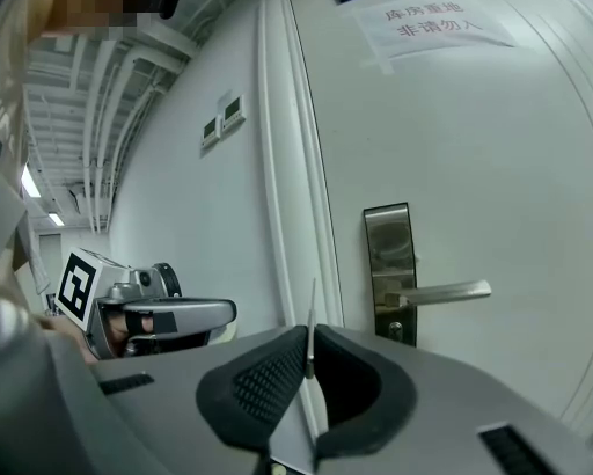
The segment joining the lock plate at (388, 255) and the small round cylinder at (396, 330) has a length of 126 mm.
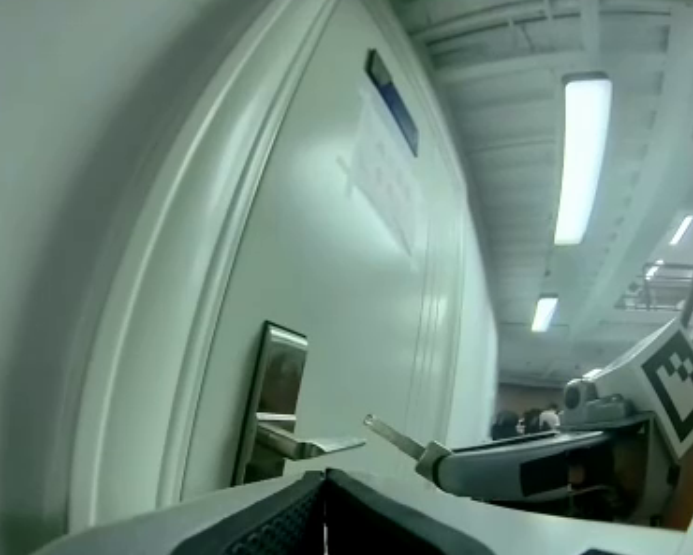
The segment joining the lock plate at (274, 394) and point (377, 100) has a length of 640 mm.
